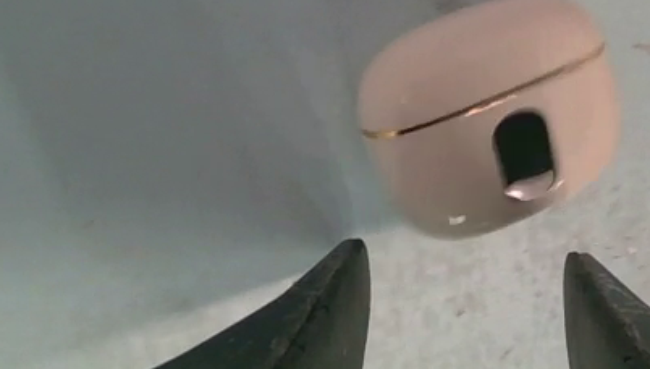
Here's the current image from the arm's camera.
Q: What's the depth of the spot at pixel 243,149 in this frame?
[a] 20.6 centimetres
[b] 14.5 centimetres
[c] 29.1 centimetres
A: b
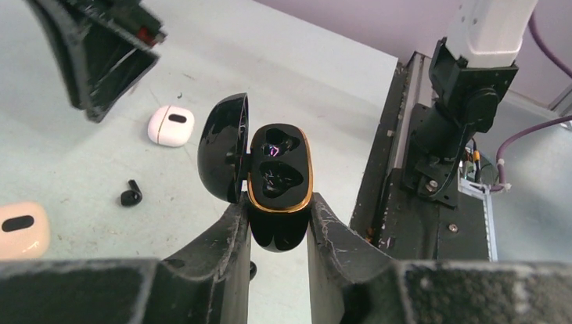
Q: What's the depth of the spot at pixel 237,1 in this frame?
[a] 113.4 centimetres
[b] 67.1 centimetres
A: b
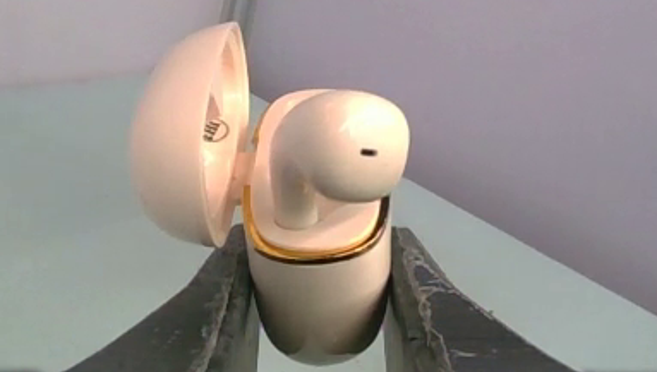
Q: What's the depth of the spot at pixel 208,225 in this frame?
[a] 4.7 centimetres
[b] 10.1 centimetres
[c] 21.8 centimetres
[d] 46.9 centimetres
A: b
